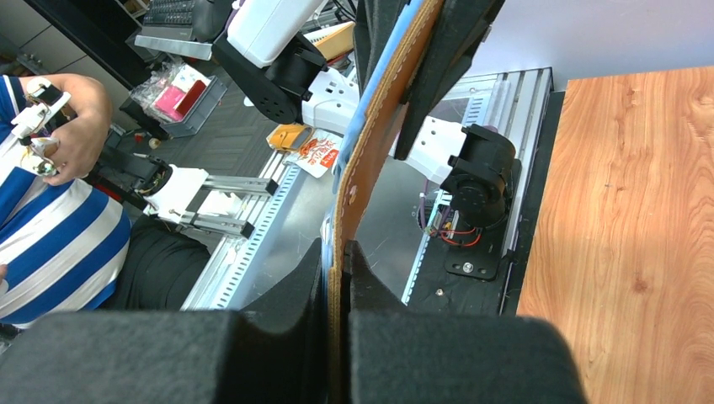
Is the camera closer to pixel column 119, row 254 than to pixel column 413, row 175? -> no
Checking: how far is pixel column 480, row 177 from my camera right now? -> Seen from the camera, pixel column 480, row 177 lies at a depth of 15.8 inches.
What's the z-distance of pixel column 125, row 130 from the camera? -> Pixel column 125, row 130 lies at roughly 161.2 inches from the camera.
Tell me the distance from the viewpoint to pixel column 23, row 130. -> The image puts pixel column 23, row 130 at a depth of 25.9 inches.
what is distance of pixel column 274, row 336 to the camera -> From the look of it, pixel column 274, row 336 is 1.7 inches from the camera.
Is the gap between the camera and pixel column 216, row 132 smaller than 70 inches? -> no
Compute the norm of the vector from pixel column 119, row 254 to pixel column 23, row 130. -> distance from pixel column 119, row 254 to pixel column 23, row 130 is roughly 13.1 inches
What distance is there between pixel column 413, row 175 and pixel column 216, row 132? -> The straight-line distance between pixel column 413, row 175 and pixel column 216, row 132 is 110.2 inches.
